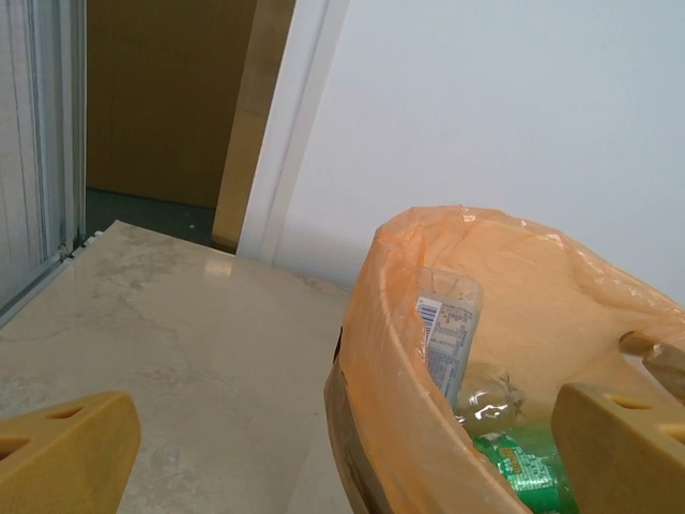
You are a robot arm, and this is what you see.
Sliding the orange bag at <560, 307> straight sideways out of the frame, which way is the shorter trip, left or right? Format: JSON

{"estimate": "right"}

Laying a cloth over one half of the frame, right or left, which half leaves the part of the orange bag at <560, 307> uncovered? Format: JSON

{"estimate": "left"}

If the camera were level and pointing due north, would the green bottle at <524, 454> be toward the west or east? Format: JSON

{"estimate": "east"}

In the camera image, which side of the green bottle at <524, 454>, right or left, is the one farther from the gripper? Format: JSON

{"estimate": "right"}

